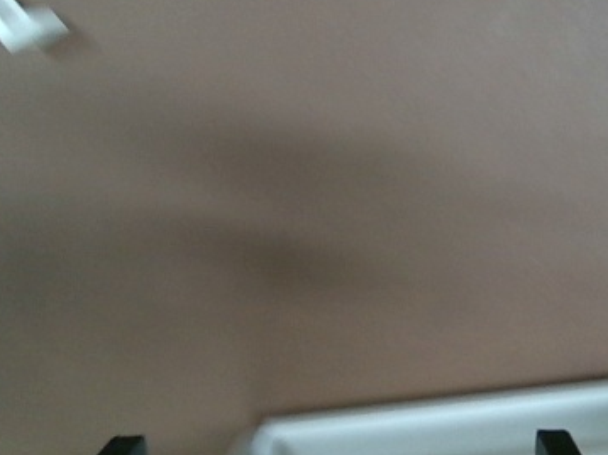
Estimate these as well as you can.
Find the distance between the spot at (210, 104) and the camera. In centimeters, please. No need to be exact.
about 38 centimeters
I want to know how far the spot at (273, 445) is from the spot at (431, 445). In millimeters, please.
about 95 millimeters
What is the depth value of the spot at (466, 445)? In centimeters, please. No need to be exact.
about 38 centimeters
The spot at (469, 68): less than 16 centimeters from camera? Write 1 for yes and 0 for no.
0
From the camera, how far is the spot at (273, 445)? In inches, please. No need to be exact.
about 16 inches
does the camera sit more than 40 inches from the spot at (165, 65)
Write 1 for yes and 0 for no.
0
